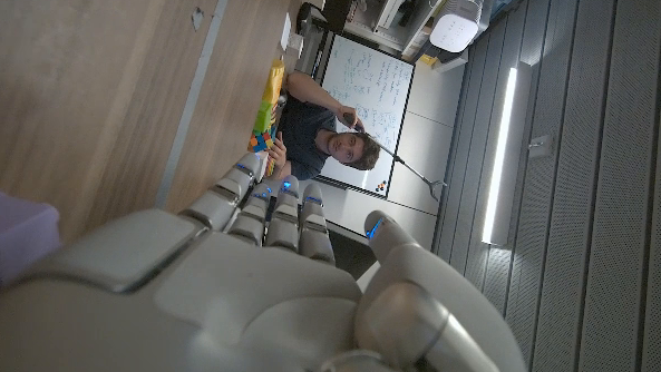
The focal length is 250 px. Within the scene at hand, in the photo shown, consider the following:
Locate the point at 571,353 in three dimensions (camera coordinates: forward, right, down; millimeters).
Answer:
(1135, 1116, 721)

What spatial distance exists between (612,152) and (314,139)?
1.52 meters

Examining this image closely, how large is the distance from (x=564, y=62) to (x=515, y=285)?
133.9 centimetres

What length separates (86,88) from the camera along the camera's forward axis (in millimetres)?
118

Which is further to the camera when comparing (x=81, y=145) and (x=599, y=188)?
(x=599, y=188)

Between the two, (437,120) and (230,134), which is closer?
(230,134)

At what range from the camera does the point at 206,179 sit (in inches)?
11.82

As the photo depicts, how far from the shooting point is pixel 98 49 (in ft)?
0.39

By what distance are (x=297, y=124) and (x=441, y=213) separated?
1635 mm

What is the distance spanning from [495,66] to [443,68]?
0.43m

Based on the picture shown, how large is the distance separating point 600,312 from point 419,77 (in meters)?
2.10

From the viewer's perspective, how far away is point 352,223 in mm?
2111

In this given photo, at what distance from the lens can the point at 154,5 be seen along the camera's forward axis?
144 millimetres

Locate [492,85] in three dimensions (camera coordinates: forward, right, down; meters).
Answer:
(2.178, 1.415, -0.815)

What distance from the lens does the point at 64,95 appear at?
0.358 ft

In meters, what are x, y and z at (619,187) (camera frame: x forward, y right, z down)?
(1.142, 1.334, 0.008)

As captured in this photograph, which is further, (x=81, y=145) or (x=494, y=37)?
(x=494, y=37)

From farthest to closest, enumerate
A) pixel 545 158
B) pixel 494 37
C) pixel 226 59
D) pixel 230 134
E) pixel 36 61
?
pixel 494 37 → pixel 545 158 → pixel 230 134 → pixel 226 59 → pixel 36 61

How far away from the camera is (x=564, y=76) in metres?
1.56

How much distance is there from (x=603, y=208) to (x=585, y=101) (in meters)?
0.60

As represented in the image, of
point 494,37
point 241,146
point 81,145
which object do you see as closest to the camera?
point 81,145

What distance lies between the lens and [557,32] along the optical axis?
66.65 inches

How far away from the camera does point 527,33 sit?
6.422ft
